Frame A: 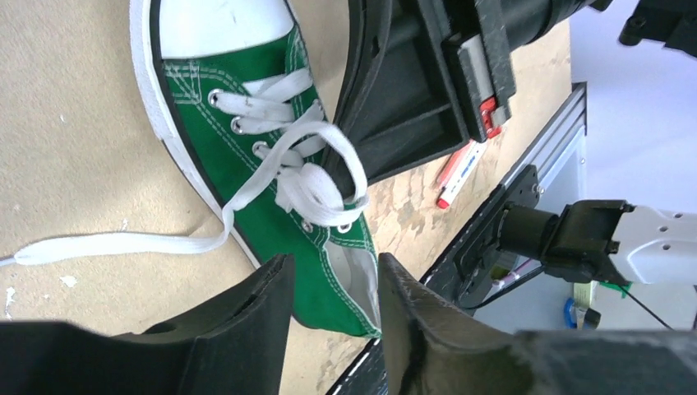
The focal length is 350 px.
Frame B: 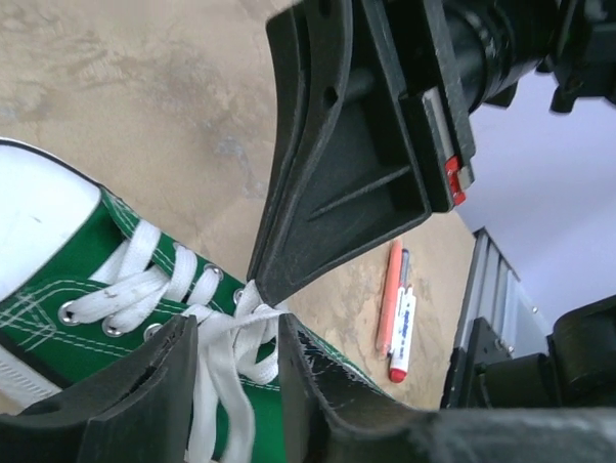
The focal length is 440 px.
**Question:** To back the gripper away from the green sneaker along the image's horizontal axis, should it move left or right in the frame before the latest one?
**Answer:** right

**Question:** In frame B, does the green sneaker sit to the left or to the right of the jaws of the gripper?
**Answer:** left

